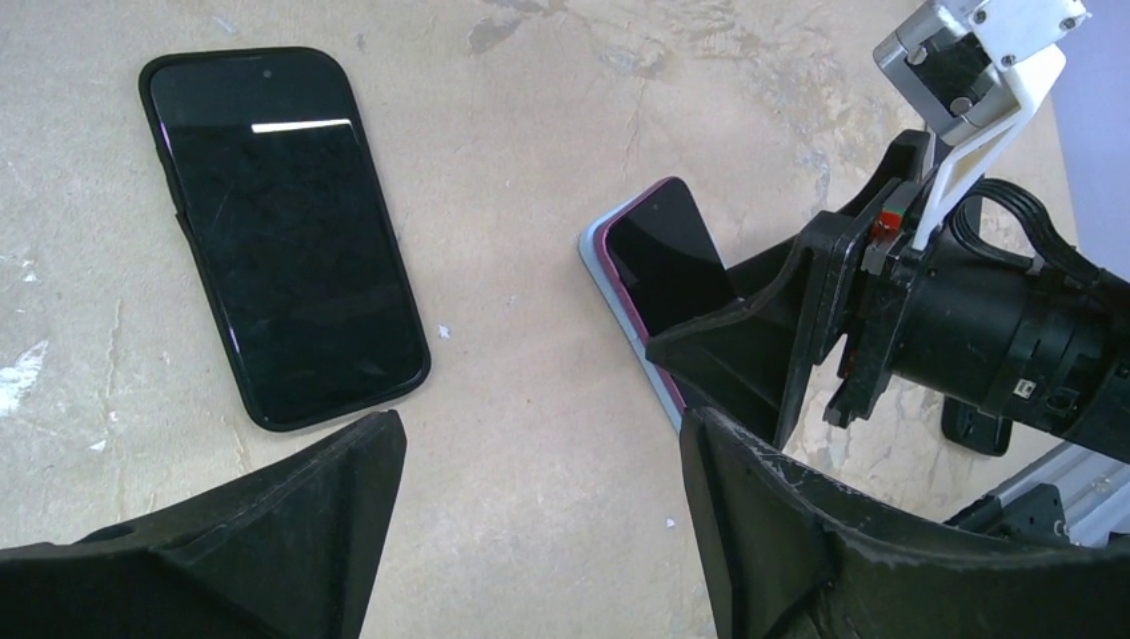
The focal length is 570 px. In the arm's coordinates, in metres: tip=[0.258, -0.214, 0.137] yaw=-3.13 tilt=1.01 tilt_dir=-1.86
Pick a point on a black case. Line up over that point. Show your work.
Black case: at (175, 59)
Spot straight below the gripper: (431, 405)
Gap right in the image ≈ -0.105 m
Gap up in the image ≈ 0.130 m
Image right, in the arm's axes = (cos(yaw), sin(yaw)) = (cos(-3.13), sin(-3.13)) = (-1.000, -0.012)
Image up, in the arm's axes = (-sin(yaw), cos(yaw)) = (0.012, -1.000)
Move = gap right · image right + gap up · image up = -0.105 · (-1.000, -0.012) + 0.130 · (0.012, -1.000) = (0.107, -0.129) m
Target = tip + move = (0.258, -0.214) + (0.107, -0.129) = (0.365, -0.343) m
Distance to move = √(0.107² + (-0.129)²) = 0.168 m
Lined up already (within 0.02 m)? 0.168 ≥ 0.02, so no
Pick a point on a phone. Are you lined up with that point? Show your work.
Phone: at (252, 113)
Spot straight below the gripper: (431, 405)
Gap right in the image ≈ -0.079 m
Gap up in the image ≈ 0.116 m
Image right, in the arm's axes = (cos(yaw), sin(yaw)) = (cos(-3.13), sin(-3.13)) = (-1.000, -0.012)
Image up, in the arm's axes = (-sin(yaw), cos(yaw)) = (0.012, -1.000)
Move = gap right · image right + gap up · image up = -0.079 · (-1.000, -0.012) + 0.116 · (0.012, -1.000) = (0.080, -0.115) m
Target = tip + move = (0.258, -0.214) + (0.080, -0.115) = (0.338, -0.329) m
Distance to move = √(0.080² + (-0.115)²) = 0.140 m
Lined up (within 0.02 m)? 0.140 ≥ 0.02, so no
